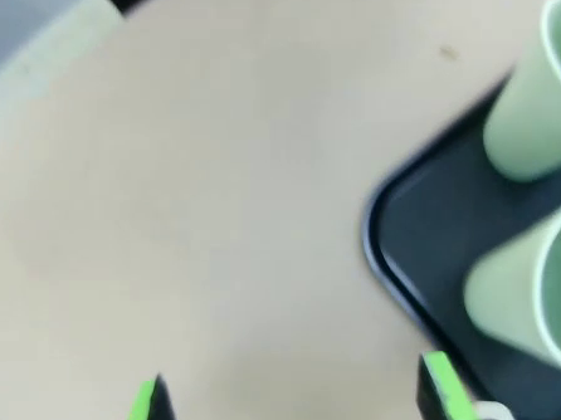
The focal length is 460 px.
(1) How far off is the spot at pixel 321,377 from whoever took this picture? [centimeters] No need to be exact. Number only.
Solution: 33
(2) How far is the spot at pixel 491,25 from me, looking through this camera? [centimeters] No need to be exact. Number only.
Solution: 37
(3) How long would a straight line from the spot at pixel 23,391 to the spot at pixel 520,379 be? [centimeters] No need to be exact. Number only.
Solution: 43
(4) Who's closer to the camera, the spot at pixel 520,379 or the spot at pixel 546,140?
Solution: spot at pixel 546,140
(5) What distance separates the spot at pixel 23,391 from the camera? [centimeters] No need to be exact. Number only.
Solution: 36
